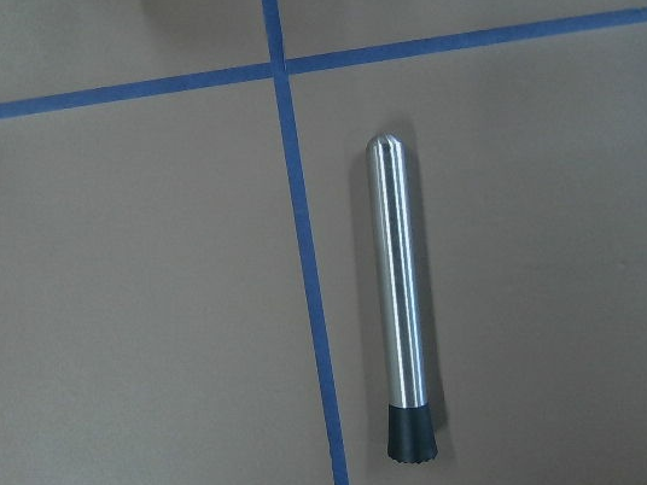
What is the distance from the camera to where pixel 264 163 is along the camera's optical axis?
0.36 m

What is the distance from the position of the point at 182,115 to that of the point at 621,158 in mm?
285

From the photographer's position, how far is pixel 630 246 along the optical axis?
37.6 cm

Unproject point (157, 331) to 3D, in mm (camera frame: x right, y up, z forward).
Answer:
(-110, -59, 370)

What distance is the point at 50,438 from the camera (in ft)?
1.22

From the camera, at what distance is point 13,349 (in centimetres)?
36.8

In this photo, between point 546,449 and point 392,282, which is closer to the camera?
point 392,282

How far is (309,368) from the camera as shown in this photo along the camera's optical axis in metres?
0.38

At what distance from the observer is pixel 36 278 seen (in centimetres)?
36.5

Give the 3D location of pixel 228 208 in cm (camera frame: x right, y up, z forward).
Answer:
(-6.2, 2.2, 36.6)

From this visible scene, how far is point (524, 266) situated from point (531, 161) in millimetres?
69

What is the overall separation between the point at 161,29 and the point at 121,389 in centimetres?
23.7

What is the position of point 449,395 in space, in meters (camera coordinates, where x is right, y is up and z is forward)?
(0.085, -0.103, 0.380)

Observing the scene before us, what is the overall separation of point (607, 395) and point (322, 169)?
24.5 centimetres

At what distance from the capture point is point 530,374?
38.0cm

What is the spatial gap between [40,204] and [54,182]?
17 mm

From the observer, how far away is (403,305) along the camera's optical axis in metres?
0.36

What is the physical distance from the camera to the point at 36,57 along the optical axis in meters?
0.35

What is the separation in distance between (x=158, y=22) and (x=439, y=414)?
316mm
